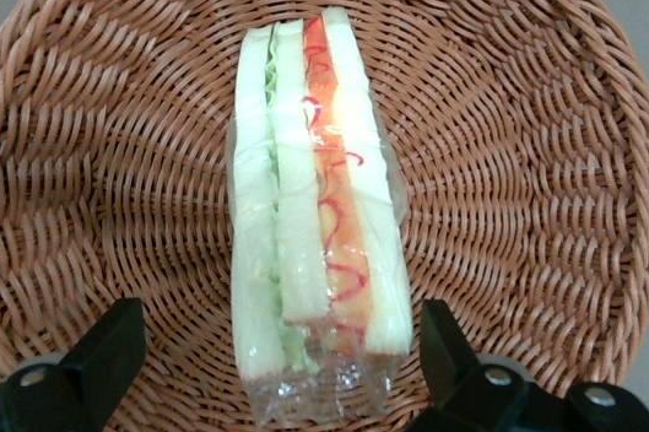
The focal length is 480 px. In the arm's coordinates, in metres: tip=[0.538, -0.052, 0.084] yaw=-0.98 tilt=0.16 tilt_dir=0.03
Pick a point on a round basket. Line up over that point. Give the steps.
Round basket: pixel (90, 199)
Going straight down, the gripper lands at: (285, 308)
Offset right in the picture: about -0.093 m
Offset up in the picture: about 0.031 m
Picture right, in the arm's axes = (cos(yaw), sin(yaw)) = (cos(-0.98), sin(-0.98)) = (0.557, -0.830)
Picture up, in the arm's axes = (-sin(yaw), cos(yaw)) = (0.830, 0.557)
Move = offset right * picture right + offset up * picture up = -0.093 * (0.557, -0.830) + 0.031 * (0.830, 0.557) = (-0.026, 0.094) m
New position = tip + move = (0.538, -0.052) + (-0.026, 0.094) = (0.512, 0.042) m
Length of the move = sqrt((-0.026)^2 + 0.094^2) = 0.098 m
Lined up to begin with (within 0.02 m)? 0.098 >= 0.02, so no
